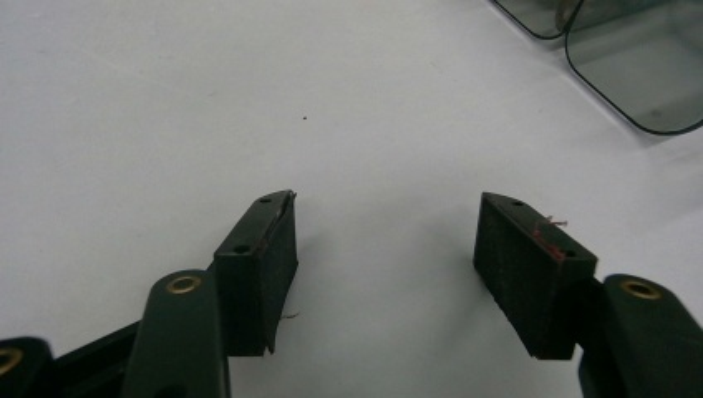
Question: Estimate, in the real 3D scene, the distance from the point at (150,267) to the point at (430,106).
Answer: approx. 0.112 m

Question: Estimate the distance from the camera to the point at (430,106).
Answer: approx. 0.141 m

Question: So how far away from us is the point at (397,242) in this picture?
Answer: approx. 0.111 m

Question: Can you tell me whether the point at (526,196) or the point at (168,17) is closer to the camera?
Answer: the point at (526,196)

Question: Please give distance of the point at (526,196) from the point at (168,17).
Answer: approx. 0.175 m

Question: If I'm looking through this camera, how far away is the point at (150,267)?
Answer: approx. 0.107 m

